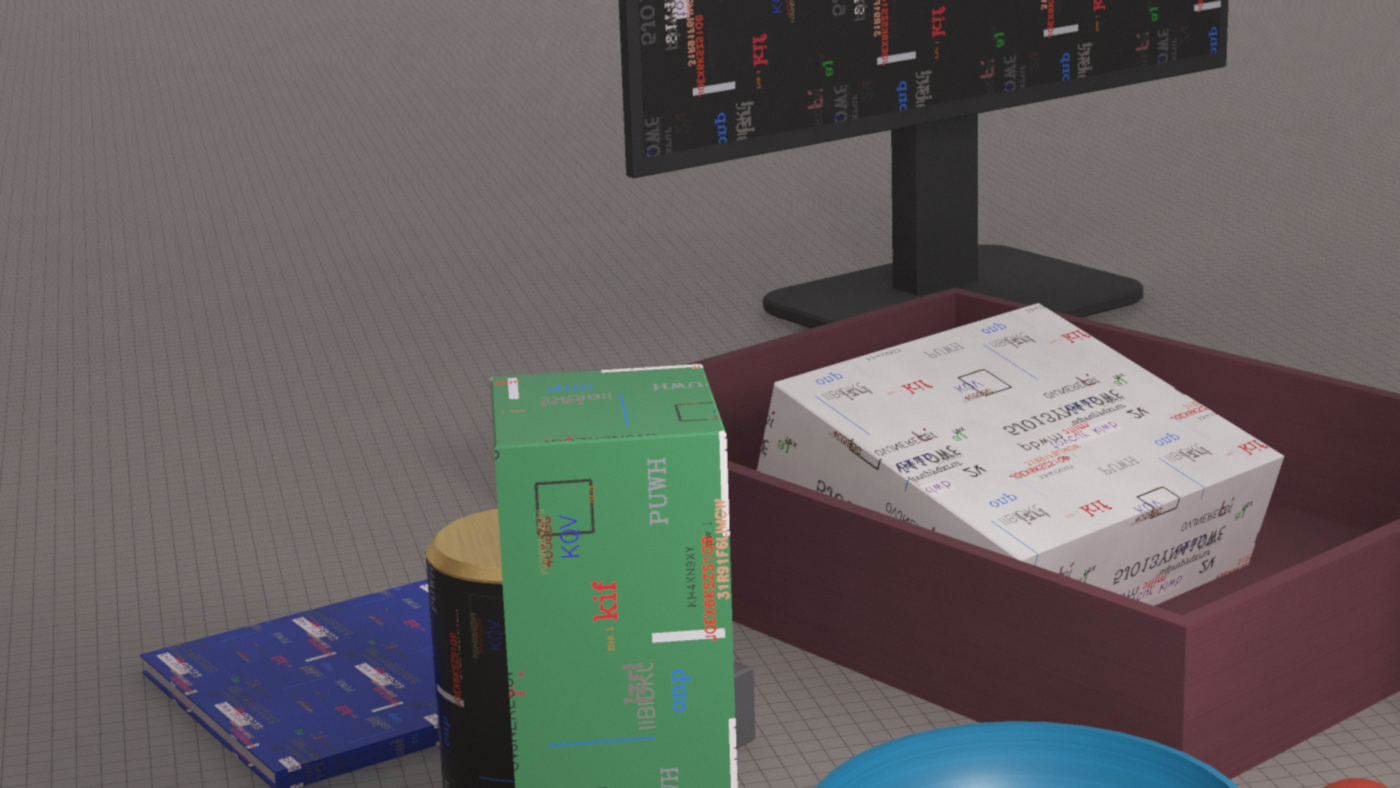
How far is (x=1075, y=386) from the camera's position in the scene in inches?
45.65

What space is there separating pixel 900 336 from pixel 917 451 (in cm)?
28.1

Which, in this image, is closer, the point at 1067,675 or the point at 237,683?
the point at 1067,675

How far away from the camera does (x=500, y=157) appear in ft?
7.03

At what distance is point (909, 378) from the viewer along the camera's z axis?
1.14 meters

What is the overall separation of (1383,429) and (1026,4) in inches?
20.56

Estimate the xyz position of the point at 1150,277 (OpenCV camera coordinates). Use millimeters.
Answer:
(314, -81, 1684)

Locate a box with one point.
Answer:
(1031, 453)

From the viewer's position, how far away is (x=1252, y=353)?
1.50 meters

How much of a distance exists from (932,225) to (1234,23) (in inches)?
47.66

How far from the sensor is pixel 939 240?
1.62 metres

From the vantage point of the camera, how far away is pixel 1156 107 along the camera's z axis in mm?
2259

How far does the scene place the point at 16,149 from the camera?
2.25 meters

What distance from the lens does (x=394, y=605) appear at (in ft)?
3.72

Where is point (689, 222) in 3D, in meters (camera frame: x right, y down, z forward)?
(-0.008, -0.134, 1.885)

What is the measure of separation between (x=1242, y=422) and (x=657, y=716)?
0.56 metres

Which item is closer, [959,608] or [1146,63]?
[959,608]

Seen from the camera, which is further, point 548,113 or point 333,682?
point 548,113
